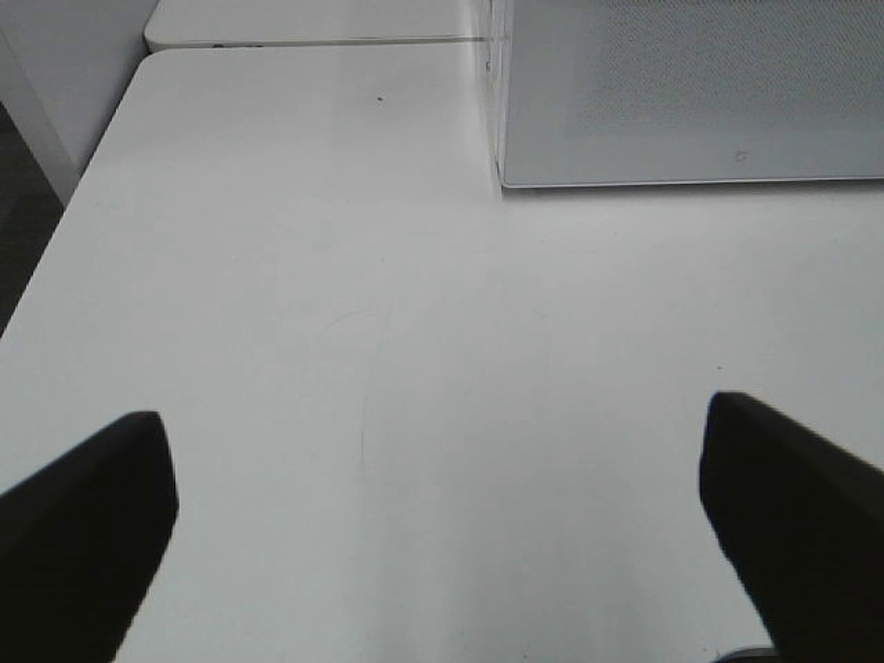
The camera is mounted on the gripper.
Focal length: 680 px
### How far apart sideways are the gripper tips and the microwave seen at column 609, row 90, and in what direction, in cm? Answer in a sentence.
To be in line with the microwave seen at column 609, row 90, the fingertips should slide 11.9cm right.

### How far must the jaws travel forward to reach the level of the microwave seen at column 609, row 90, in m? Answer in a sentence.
The approach depth from the fingertips to the microwave seen at column 609, row 90 is about 0.372m.

